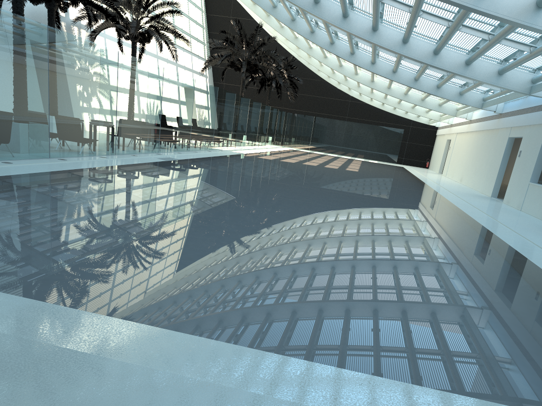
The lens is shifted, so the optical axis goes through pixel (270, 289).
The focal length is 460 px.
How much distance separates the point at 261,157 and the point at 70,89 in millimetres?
12233

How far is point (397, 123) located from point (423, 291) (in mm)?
35676

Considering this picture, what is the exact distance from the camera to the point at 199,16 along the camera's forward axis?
118ft

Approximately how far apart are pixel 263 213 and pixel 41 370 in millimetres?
5802

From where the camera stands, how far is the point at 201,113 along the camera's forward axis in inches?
737

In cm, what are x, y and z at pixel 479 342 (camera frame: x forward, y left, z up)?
(373, -169, -44)

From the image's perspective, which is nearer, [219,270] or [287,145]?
[219,270]

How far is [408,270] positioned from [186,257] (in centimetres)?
268

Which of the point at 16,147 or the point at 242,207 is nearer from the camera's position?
the point at 242,207

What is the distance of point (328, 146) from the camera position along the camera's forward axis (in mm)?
37217

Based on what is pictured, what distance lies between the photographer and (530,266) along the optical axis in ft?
22.5

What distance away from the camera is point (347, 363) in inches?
120

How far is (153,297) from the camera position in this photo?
11.9 feet

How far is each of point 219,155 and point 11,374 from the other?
17685mm

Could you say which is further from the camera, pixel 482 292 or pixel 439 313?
pixel 482 292

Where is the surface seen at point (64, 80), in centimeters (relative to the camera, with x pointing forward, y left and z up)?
(1024, 458, 463)

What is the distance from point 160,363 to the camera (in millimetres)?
2663

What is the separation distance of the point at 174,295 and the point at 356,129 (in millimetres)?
35800

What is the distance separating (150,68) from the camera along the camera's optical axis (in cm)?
1386

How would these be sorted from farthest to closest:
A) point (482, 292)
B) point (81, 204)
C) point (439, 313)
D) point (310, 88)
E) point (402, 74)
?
1. point (310, 88)
2. point (402, 74)
3. point (81, 204)
4. point (482, 292)
5. point (439, 313)

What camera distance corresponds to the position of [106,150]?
40.7ft

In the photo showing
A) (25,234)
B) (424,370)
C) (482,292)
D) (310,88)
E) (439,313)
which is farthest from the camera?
(310,88)

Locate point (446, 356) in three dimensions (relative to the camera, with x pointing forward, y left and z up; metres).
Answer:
(3.39, -1.29, -0.49)
